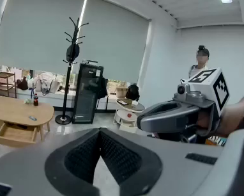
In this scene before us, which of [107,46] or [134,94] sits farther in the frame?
[134,94]

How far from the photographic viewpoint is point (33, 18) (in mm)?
930

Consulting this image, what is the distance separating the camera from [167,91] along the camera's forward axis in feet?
9.955

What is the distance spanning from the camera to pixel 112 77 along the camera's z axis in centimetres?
224.2

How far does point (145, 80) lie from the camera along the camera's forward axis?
8.268 feet

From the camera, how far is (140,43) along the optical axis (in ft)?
7.577

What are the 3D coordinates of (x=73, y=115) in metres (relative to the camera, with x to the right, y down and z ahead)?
(-0.803, 0.329, 1.526)

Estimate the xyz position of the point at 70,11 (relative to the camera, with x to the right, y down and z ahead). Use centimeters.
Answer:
(-95.7, -170.1, 123.7)

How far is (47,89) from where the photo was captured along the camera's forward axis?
4.781 ft

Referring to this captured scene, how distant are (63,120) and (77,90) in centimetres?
65.9

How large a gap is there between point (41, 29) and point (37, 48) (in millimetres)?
391

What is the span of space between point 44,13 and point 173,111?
93.25 inches

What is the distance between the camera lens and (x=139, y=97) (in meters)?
2.601

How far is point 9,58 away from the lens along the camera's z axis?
3.197 ft

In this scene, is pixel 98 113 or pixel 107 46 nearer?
pixel 107 46

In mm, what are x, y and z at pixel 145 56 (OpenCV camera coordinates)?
(673, -1063, 2450)

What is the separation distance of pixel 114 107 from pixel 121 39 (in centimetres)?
162.5

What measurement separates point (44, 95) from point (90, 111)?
3.001 feet

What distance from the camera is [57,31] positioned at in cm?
128.4

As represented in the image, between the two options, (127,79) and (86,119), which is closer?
(86,119)

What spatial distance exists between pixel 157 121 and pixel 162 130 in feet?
0.060
